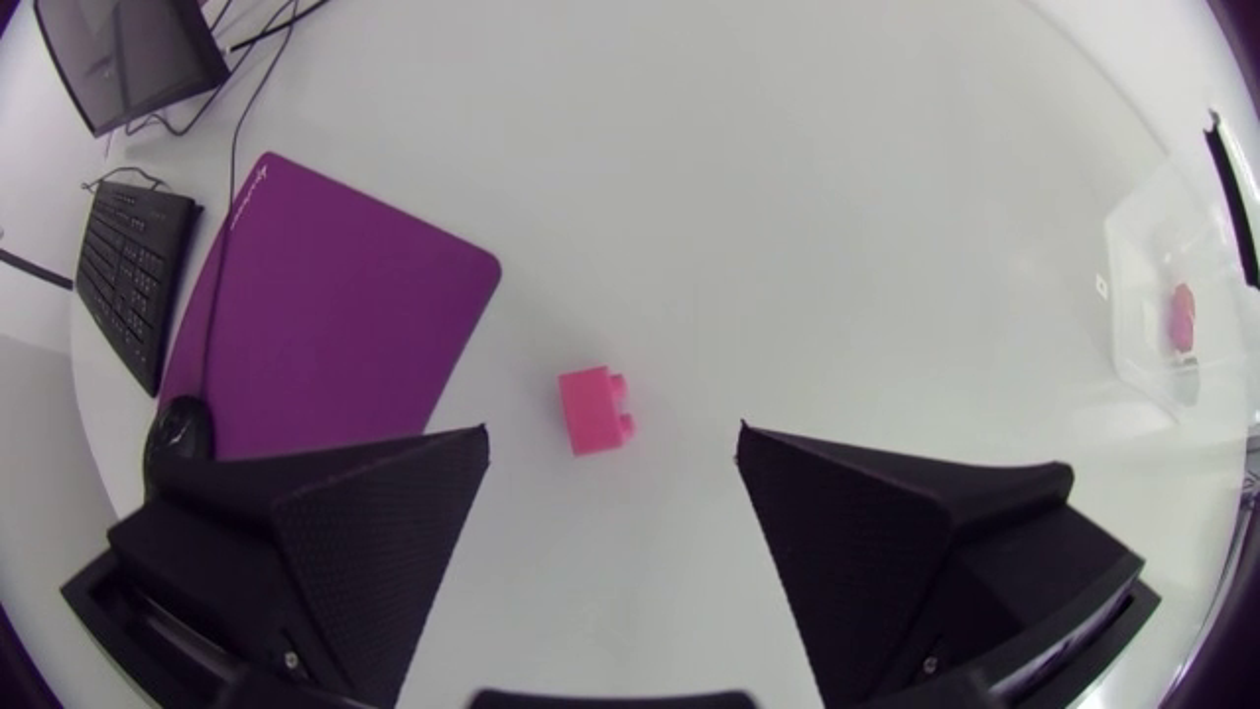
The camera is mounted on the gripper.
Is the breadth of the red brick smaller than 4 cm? yes
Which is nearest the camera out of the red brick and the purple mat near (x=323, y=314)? the red brick
